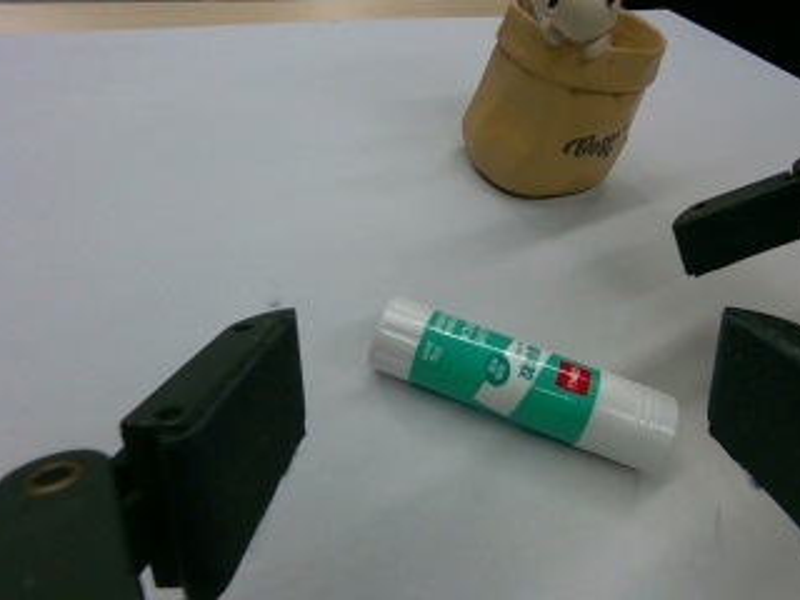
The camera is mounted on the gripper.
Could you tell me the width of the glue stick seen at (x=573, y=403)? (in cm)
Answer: Close to 2.2 cm.
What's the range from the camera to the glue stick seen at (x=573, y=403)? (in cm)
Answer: The camera is 16.4 cm from the glue stick seen at (x=573, y=403).
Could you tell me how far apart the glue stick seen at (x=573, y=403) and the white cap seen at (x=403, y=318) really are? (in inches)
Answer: Around 2.3 in.
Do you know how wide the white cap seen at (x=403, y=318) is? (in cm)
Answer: 1.3 cm
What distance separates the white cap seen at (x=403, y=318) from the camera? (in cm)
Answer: Looks like 17.1 cm.
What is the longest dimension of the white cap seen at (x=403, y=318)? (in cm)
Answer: I'd guess 2.4 cm.
